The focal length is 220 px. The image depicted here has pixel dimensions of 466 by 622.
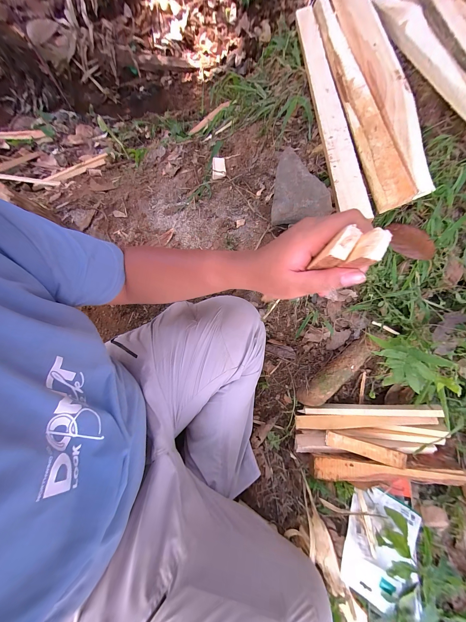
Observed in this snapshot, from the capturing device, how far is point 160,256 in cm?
34.9

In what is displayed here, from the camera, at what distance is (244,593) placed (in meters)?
0.322

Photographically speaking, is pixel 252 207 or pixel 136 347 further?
pixel 252 207

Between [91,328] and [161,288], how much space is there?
11.2 cm

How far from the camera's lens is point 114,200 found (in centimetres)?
68.1

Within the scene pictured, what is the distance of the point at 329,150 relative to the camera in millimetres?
511

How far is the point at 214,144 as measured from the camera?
0.719 m

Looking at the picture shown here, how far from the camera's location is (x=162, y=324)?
1.520 feet

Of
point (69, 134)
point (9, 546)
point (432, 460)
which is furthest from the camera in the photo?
point (69, 134)

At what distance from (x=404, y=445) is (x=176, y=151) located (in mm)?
1063

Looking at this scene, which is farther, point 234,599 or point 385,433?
point 385,433

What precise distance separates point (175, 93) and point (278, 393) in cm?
256.3

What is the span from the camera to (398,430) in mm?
511

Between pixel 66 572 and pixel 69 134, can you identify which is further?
pixel 69 134

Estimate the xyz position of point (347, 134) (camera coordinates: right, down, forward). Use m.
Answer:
(0.264, -0.408, 0.514)

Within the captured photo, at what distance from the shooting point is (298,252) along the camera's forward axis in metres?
0.229

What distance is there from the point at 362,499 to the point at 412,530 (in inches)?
3.86

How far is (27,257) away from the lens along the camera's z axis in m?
0.248

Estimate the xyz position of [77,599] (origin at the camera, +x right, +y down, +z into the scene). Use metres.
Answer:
(-0.191, 0.354, 0.274)

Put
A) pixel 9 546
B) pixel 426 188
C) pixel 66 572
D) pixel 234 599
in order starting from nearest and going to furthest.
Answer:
1. pixel 9 546
2. pixel 66 572
3. pixel 234 599
4. pixel 426 188

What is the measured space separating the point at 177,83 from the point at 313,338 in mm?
2640

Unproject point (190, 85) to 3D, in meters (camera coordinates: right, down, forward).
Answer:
(-0.387, -2.032, 2.011)

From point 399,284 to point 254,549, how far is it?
55.2cm
